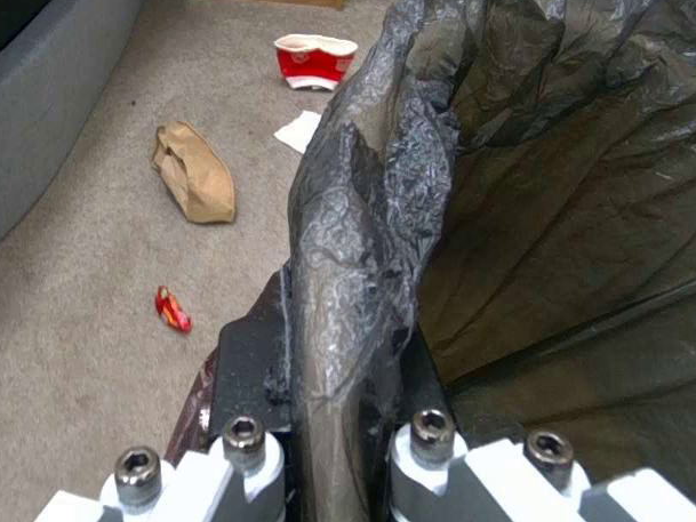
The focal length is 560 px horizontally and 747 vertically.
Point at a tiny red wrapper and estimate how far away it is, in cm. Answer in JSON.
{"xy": [173, 307], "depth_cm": 75.1}
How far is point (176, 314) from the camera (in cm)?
74.5
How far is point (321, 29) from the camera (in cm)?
131.4
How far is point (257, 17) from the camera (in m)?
1.324
